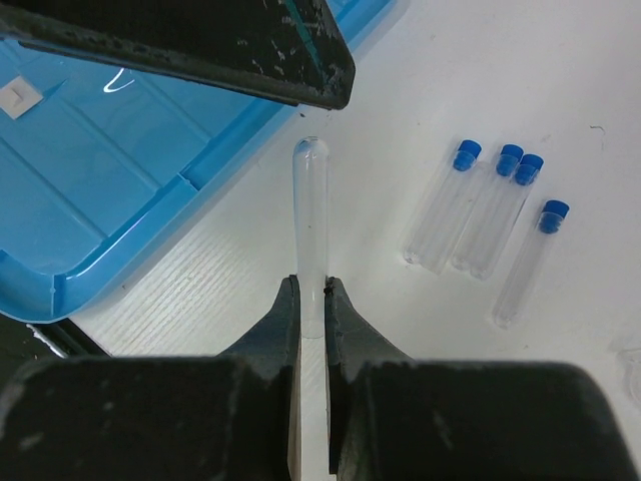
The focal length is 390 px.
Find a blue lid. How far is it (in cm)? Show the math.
Pixel: (511, 155)
Edges: (502, 176), (514, 145)
Apparent size = √((514 − 502)² + (176 − 145)²) = 33 px
Physical size ≈ 2.0 cm
Distance from the camera = focal length × physical size / apparent size = 390 × 2.0 / 33 = 23.6 cm
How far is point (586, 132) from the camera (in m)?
0.25
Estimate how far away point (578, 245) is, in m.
0.24
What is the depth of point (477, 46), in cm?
25.7
